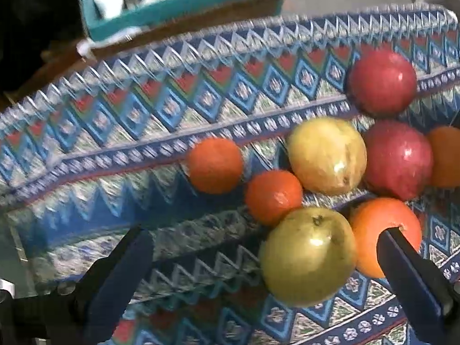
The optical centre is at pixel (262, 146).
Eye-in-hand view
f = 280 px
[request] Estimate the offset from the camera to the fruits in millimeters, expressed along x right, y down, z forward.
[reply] (48, 5, 196)
